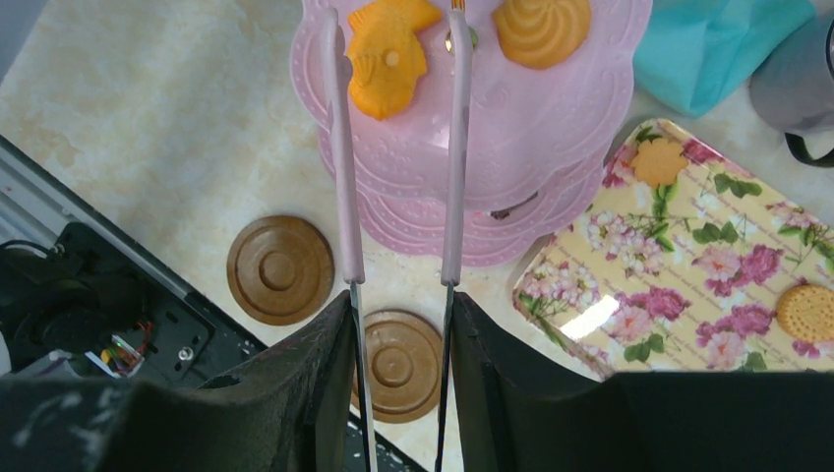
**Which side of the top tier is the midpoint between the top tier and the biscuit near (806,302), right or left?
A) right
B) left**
A

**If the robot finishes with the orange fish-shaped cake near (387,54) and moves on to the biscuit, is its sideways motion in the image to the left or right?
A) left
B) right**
B

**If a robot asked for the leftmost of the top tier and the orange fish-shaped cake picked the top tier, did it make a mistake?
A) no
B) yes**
B

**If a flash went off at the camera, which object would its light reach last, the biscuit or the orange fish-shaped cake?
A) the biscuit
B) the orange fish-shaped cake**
A

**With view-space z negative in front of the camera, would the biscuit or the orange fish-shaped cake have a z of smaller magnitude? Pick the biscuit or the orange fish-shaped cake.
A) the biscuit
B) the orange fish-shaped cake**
B

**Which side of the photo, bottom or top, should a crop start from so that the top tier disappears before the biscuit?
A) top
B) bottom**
A

